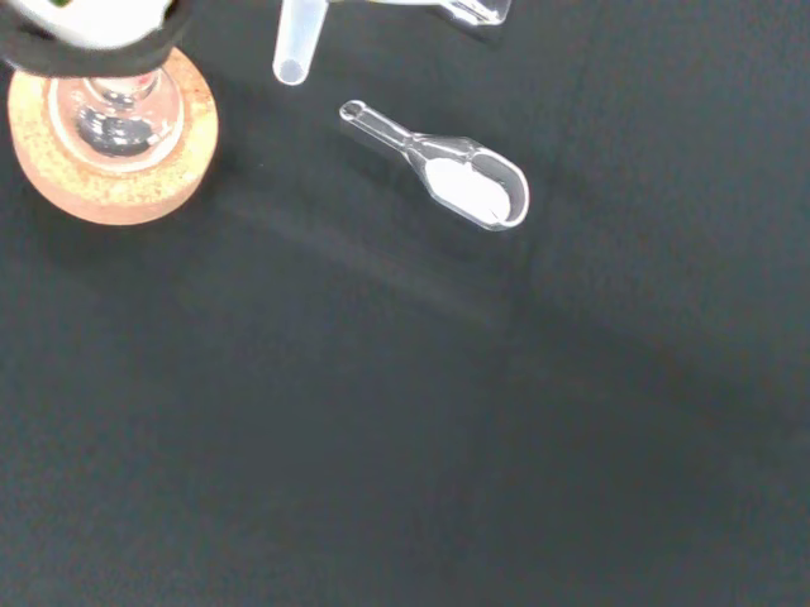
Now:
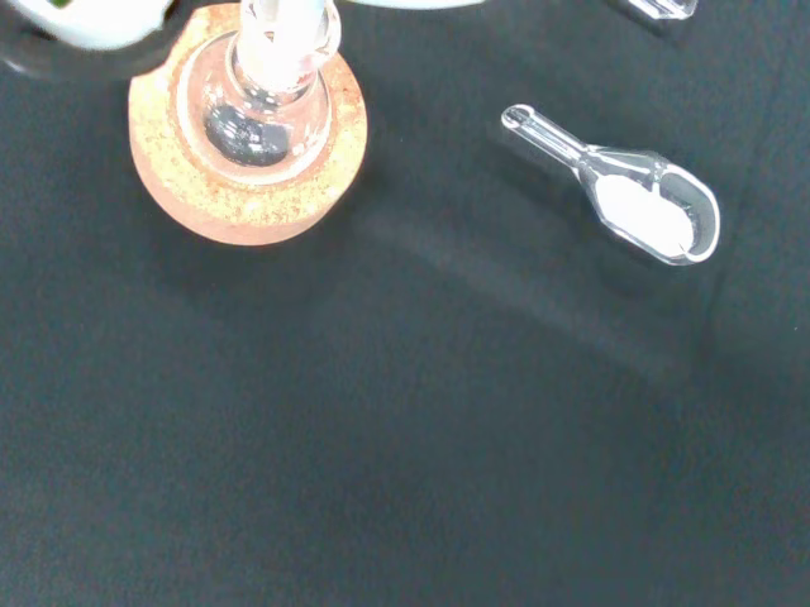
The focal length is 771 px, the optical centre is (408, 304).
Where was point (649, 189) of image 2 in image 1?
[466, 168]
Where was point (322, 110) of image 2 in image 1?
[173, 106]
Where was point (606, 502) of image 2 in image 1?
[443, 427]
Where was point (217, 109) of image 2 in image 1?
[82, 110]
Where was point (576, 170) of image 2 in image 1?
[406, 154]
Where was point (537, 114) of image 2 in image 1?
[368, 107]
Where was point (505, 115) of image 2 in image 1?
[343, 110]
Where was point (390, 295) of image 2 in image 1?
[250, 263]
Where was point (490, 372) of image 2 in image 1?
[340, 325]
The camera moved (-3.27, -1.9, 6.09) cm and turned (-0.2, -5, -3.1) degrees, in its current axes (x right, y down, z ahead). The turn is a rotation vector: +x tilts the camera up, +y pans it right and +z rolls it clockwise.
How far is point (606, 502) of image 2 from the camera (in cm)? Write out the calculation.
Match in image 1: (443, 427)
Lens distortion: small
With the camera's turn undone = (443, 427) rotated by (0.2, 5, 3.1) degrees = (504, 429)
Parallax in x = 504 - 606 = -102 px
Pixels from centre = 504 - 408 = 96 px
Depth = (focal length × move right - pixels from centre × move ahead) / parallax = (771 × (-3.27) - 96 × 6.09) / (-102) = (-2521.17 - 584.64) / (-102) = -3105.81 / (-102) = 30.4 cm
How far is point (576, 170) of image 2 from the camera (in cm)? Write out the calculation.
Match in image 1: (406, 154)
Lens distortion: small
With the camera's turn undone = (406, 154) rotated by (0.2, 5, 3.1) degrees = (482, 153)
Parallax in x = 482 - 576 = -94 px
Pixels from centre = 482 - 408 = 74 px
Depth = (focal length × move right - pixels from centre × move ahead) / parallax = (771 × (-3.27) - 74 × 6.09) / (-94) = (-2521.17 - 450.66) / (-94) = -2971.83 / (-94) = 31.6 cm
